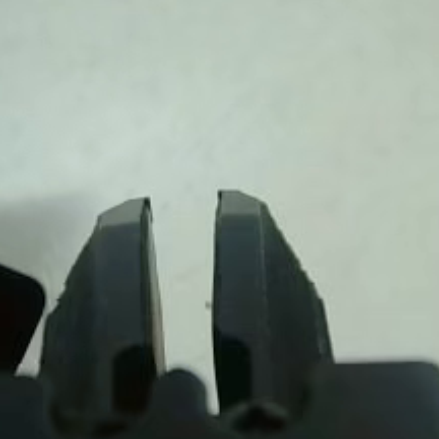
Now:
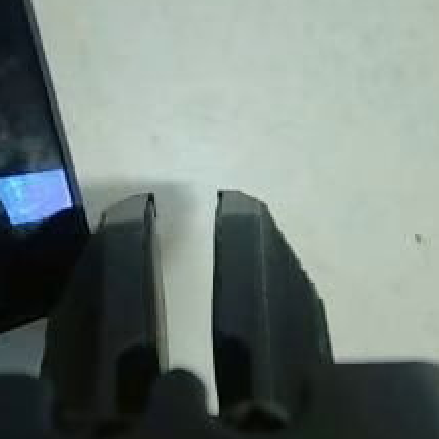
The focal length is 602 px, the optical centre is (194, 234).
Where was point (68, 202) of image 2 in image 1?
moved
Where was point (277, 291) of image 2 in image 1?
on the gripper
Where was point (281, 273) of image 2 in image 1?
on the gripper
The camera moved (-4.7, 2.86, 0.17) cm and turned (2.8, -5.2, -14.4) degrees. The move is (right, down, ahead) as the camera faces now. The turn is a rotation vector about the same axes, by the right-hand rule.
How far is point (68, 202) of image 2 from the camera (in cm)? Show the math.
Same point in image 1: it moved, so can't triangulate
Estimated depth ~ 9.9 cm
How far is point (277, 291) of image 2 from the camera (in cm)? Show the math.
Same point in image 1: it moves with the camera, so can't triangulate
Estimated depth ~ 8.5 cm
